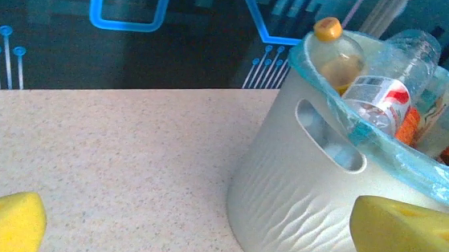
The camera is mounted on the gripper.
**Question:** Camera-to-bin near [296, 185] range?
**Answer:** about 35.1 centimetres

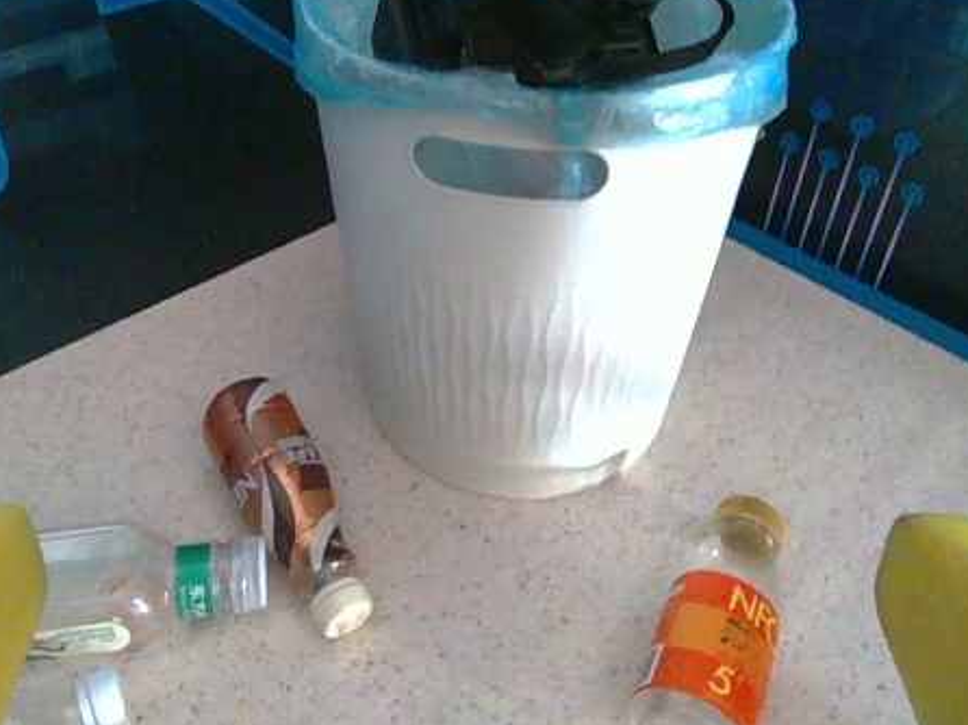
**Question:** Camera-to-bin near [530, 313] range?
**Answer:** about 46.3 centimetres

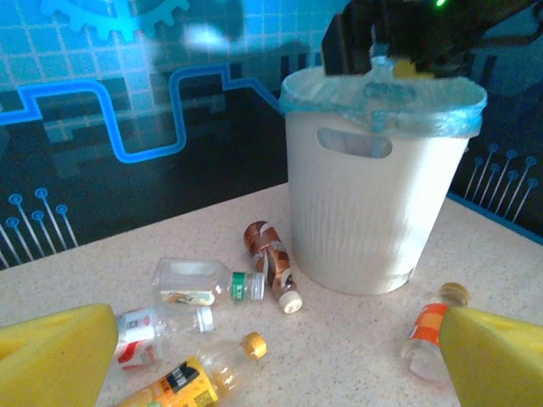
**Question:** Camera-to-bin near [373, 203] range?
**Answer:** about 41.2 centimetres

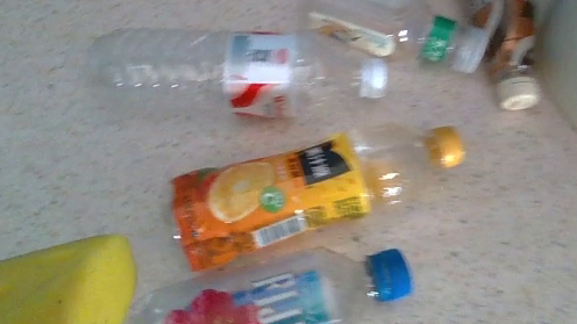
**Question:** Camera-to-orange-labelled bottle near [286, 200] range?
**Answer:** about 28.7 centimetres

